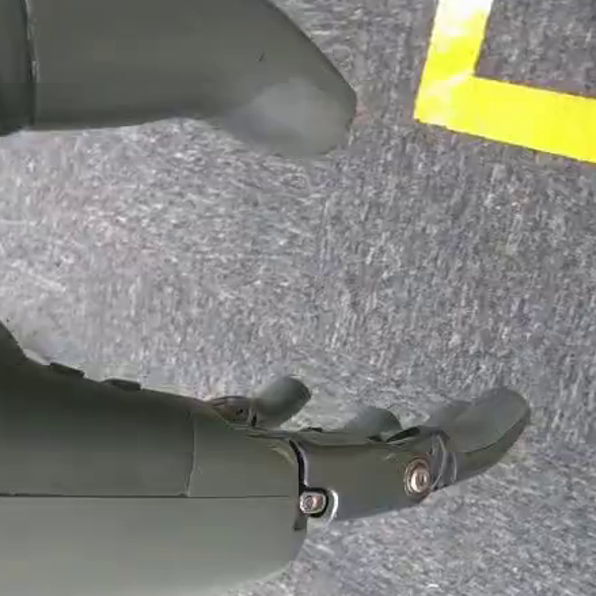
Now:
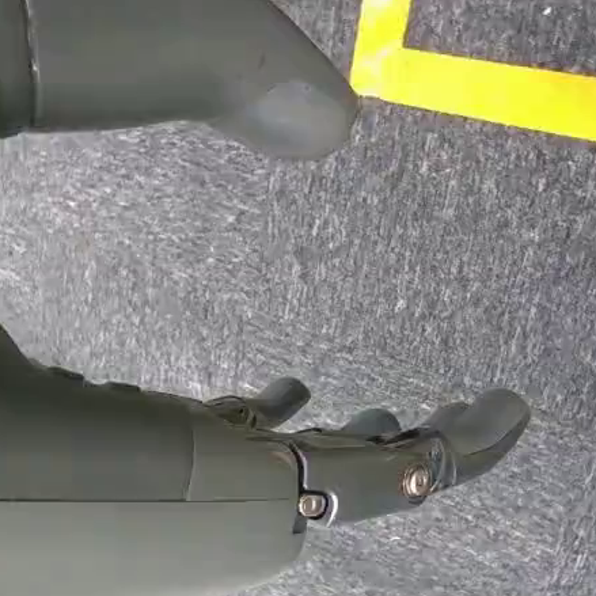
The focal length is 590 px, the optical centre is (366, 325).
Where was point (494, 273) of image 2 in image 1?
[558, 313]
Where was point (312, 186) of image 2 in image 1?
[369, 213]
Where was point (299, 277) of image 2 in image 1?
[348, 306]
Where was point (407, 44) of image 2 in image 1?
[479, 73]
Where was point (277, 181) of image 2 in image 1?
[333, 206]
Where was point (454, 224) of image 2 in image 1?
[517, 260]
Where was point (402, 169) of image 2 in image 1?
[465, 200]
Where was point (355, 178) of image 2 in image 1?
[414, 207]
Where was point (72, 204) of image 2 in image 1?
[123, 219]
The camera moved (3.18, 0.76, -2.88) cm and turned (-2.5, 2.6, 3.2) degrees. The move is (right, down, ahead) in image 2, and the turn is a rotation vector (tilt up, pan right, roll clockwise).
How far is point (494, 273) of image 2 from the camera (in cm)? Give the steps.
Match in image 1: (558, 313)
Lens distortion: small
With the camera's turn undone = (558, 313) rotated by (2.5, -2.6, -3.2) degrees = (528, 278)
Disparity in x = 528 − 494 = 34 px
Pixels from centre = 528 − 366 = 162 px
Depth = (focal length × move right − pixels from centre × move ahead) ÷ disparity = (590 × 3.18 − 162 × (-2.88)) ÷ 34 = (1876.2 − (-466.56)) ÷ 34 = 2342.76 ÷ 34 = 68.9 cm
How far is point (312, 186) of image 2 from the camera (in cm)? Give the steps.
Match in image 1: (369, 213)
Lens distortion: small
With the camera's turn undone = (369, 213) rotated by (2.5, -2.6, -3.2) degrees = (335, 187)
Disparity in x = 335 − 312 = 23 px
Pixels from centre = 335 − 366 = -31 px
Depth = (focal length × move right − pixels from centre × move ahead) ÷ disparity = (590 × 3.18 − (-31) × (-2.88)) ÷ 23 = (1876.2 − 89.28) ÷ 23 = 1786.92 ÷ 23 = 77.7 cm
